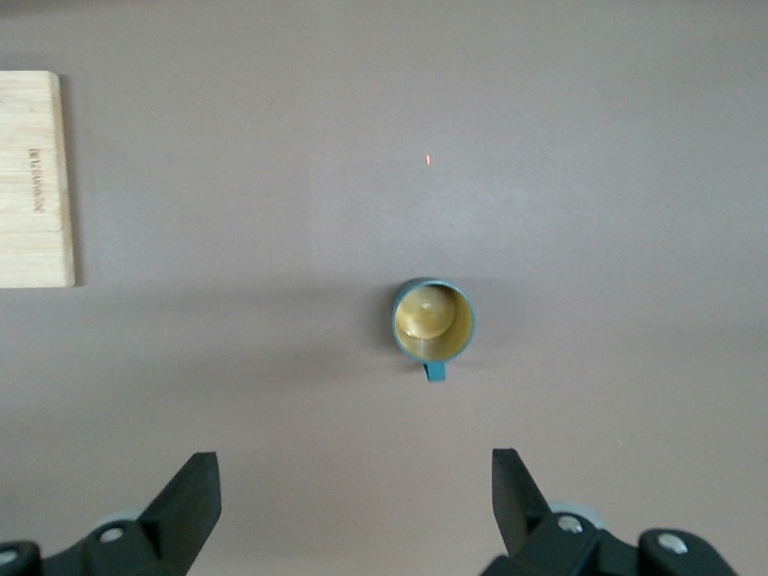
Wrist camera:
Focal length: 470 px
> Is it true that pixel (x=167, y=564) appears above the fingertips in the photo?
no
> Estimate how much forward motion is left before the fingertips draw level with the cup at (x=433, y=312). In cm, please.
37.8
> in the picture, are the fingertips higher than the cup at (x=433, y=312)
no
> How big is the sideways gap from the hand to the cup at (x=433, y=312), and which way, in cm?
right 6.9
